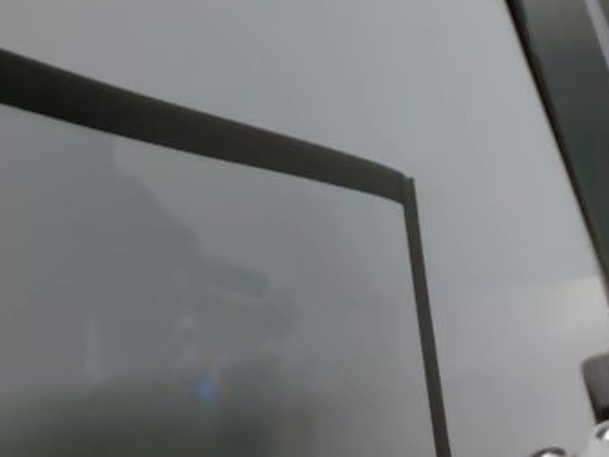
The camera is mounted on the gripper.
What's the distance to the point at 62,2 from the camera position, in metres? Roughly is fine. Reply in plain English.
The camera sees the point at 62,2 at a depth of 0.31 metres.
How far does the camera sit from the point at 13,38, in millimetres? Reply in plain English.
The depth of the point at 13,38 is 296 millimetres.
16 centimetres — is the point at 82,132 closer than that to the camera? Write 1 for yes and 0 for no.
0
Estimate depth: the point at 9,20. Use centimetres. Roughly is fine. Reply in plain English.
The z-distance from the camera to the point at 9,20 is 29 centimetres.
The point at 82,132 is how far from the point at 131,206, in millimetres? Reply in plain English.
In the real scene, the point at 131,206 and the point at 82,132 are separated by 28 millimetres, point to point.
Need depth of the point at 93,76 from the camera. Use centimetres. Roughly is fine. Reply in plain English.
The camera is separated from the point at 93,76 by 32 centimetres.
